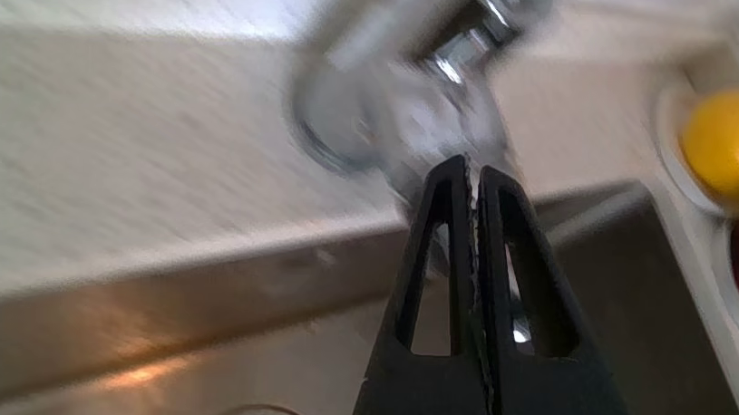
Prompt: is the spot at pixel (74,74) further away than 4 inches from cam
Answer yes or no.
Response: Yes.

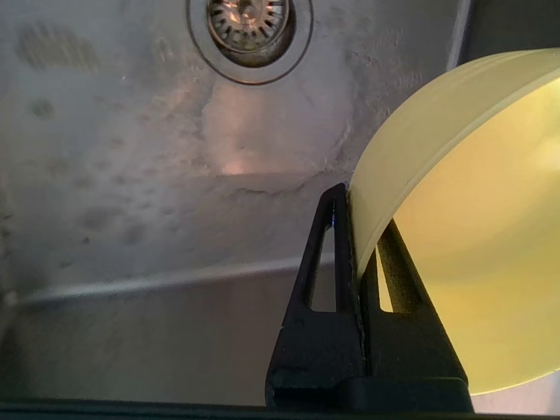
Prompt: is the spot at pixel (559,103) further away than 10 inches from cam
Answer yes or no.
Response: No.

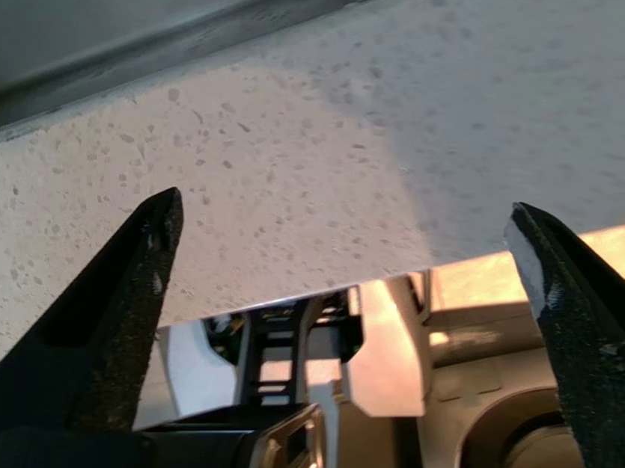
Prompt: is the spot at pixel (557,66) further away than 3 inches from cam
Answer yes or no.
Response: Yes.

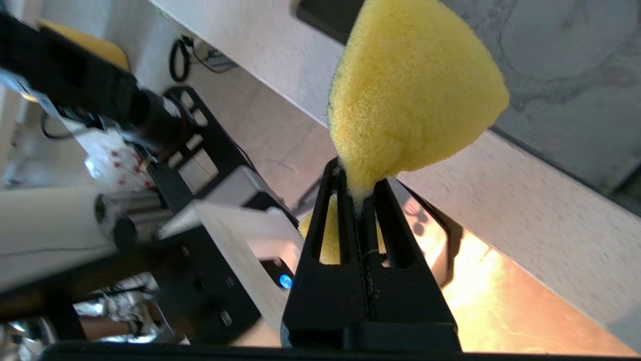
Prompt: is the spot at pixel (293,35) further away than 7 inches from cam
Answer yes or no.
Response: Yes.

